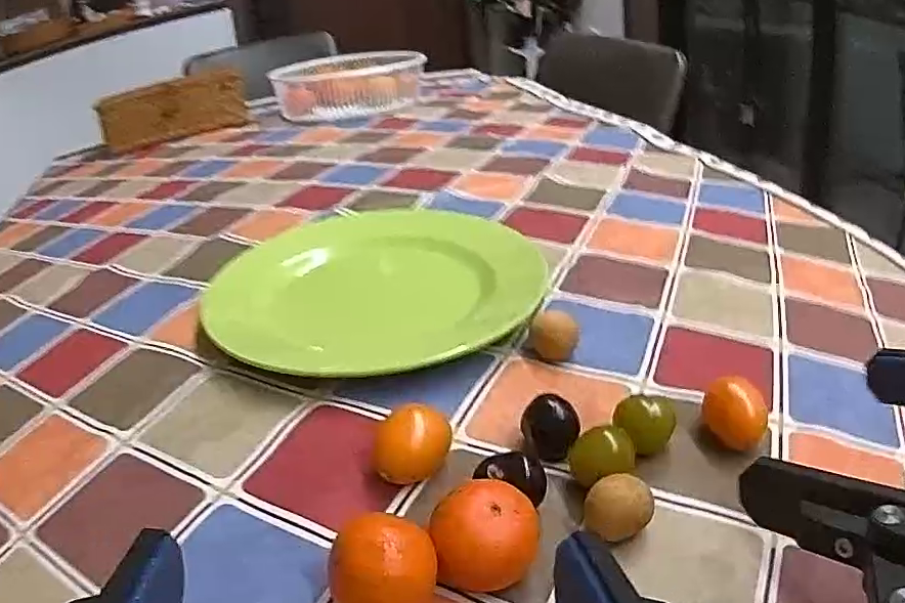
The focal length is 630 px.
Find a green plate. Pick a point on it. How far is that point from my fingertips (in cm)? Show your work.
Where the fingertips would meet: pixel (366, 539), depth ≈ 13.1 cm
Green plate: pixel (376, 305), depth ≈ 38.3 cm
Ahead = object depth − fingertip depth = 38.3 − 13.1 = 25.2 cm
Right of the fingertips ≈ 0.5 cm
Down from the fingertips ≈ -7.7 cm
Distance = √(ahead² + right² + down²) = √(25.2² + 0.5² + (-7.7)²) = 26.4 cm
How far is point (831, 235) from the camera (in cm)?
41.2
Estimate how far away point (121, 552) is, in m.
0.245
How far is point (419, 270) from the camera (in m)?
0.413
